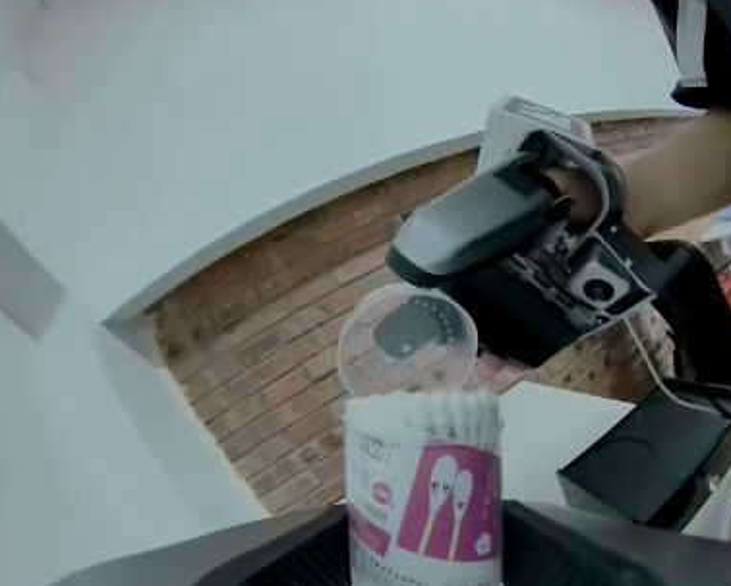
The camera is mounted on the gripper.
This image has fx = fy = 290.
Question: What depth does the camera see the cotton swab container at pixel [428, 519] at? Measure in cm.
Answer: About 5.6 cm.

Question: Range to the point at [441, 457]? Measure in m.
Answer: About 0.060 m.

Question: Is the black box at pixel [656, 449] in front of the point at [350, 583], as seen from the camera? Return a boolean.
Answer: False

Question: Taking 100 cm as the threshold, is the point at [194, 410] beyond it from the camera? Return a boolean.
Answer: False

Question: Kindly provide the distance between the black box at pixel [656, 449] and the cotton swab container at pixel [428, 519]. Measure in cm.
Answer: About 36.6 cm.

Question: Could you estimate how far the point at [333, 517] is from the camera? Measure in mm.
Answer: About 69 mm.

